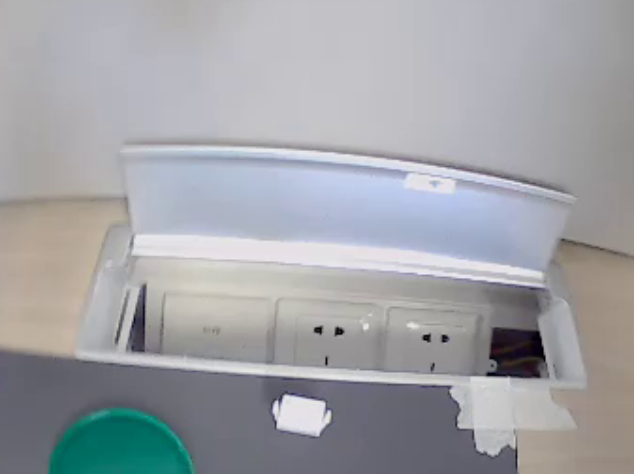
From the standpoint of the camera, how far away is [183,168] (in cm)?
33.0

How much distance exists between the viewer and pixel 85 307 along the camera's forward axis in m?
0.322

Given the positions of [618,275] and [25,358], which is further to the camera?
[618,275]

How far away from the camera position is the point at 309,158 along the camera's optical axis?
327 millimetres

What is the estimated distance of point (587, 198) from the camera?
34.9 cm

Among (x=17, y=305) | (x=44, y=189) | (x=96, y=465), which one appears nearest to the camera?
(x=96, y=465)

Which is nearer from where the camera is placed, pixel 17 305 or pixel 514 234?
pixel 17 305

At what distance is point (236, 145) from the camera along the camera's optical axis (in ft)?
1.087

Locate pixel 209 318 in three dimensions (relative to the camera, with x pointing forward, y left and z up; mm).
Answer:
(427, 87, -66)

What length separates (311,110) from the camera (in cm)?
31.2

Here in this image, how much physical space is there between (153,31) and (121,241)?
16.6cm

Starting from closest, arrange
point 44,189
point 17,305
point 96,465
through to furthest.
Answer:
point 96,465
point 17,305
point 44,189

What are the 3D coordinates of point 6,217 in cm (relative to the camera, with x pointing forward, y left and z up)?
(37.3, 25.5, 2.8)

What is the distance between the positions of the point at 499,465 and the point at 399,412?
7.3 centimetres

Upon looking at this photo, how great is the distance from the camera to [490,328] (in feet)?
1.458

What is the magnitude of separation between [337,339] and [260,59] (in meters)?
0.243

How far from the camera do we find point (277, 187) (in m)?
0.341

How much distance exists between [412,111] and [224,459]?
0.751 ft

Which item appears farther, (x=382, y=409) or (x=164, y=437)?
(x=382, y=409)

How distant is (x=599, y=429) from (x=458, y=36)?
27.3 centimetres

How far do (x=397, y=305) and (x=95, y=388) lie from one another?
253mm

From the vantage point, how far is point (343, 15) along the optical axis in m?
0.260

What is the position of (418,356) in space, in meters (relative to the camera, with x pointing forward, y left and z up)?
(0.435, -0.086, -0.098)
